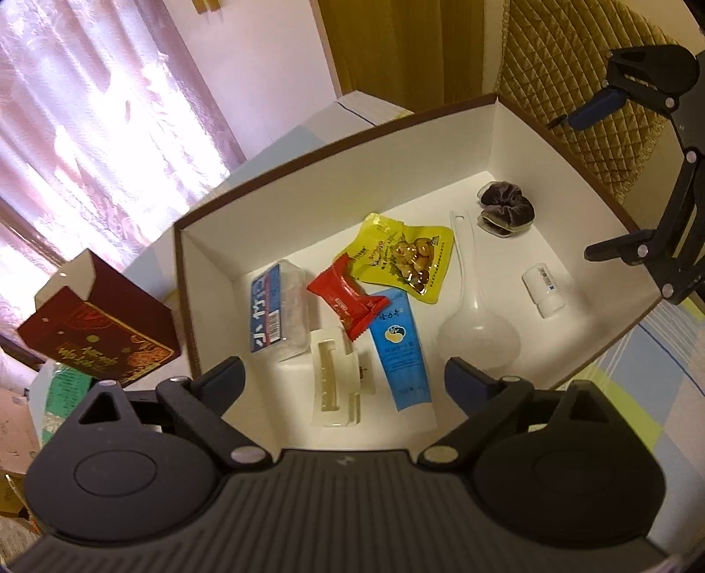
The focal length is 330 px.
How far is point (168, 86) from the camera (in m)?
0.909
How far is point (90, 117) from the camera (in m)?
0.774
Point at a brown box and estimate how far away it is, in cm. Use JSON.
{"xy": [94, 321], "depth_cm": 22.3}
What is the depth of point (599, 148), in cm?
52.7
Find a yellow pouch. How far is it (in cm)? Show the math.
Pixel: (390, 253)
Opposite edges: (387, 285), (406, 225)
Size in the image = √((406 - 387)² + (285 - 225)²) = 63 px
Physical size ≈ 6.3 cm
Distance from the camera = focal length × physical size / size in the image = 330 × 6.3 / 63 = 33.0 cm
